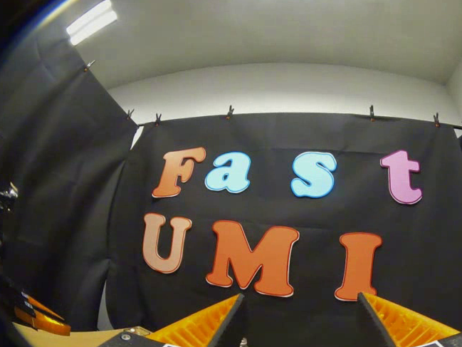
At what distance from the camera does point (215, 152) appear? Give it in cm.
100.4 cm

Point (296, 88) — depth? Give it in cm.
189.5 cm

Is point (346, 154) nearer to the camera than point (350, 101), or the other way round?
point (346, 154)

How far does the camera sit from point (368, 200)? Give it in cm.
63.5 cm

Give the depth of point (401, 56) relative to the camera. Give it in cm.
155.9 cm

Estimate the camera's range to point (228, 162). Give it in cm.
95.1 cm

what is distance between point (350, 101) and point (368, 200)
Give it in cm.
141.1 cm

